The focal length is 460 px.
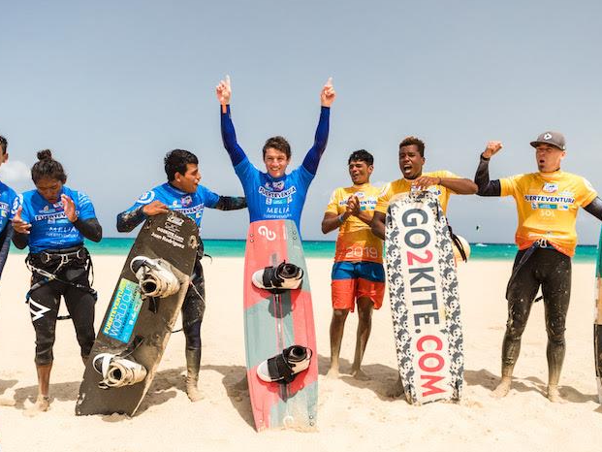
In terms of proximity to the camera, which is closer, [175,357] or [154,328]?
[154,328]

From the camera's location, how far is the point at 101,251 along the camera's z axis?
3822 cm

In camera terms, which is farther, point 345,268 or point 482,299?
point 482,299

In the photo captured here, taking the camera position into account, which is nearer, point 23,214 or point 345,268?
point 23,214

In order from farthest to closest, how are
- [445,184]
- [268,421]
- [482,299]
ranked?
[482,299] → [445,184] → [268,421]

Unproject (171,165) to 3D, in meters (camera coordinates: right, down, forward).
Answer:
(-1.14, -0.53, 4.07)

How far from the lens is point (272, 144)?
4.26m

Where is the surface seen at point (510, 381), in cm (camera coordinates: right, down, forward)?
(197, 147, 424)

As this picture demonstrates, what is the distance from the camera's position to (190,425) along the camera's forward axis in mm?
3535

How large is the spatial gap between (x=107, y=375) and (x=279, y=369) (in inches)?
52.6

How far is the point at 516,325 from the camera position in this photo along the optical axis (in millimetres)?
4163

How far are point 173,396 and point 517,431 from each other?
2923 millimetres

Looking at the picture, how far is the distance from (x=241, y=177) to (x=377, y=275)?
167cm

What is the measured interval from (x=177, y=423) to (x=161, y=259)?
4.40 feet

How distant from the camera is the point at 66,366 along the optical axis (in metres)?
5.30

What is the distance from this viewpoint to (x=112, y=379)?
3574 millimetres

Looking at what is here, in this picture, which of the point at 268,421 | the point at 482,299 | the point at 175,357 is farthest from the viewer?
the point at 482,299

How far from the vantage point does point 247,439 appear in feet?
10.9

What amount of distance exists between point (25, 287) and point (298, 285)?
10276 millimetres

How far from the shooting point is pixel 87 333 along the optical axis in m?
3.95

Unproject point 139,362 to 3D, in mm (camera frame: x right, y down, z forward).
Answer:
(-1358, 1145, 3867)

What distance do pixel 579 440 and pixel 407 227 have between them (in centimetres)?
214

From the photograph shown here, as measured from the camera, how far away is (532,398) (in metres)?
4.13
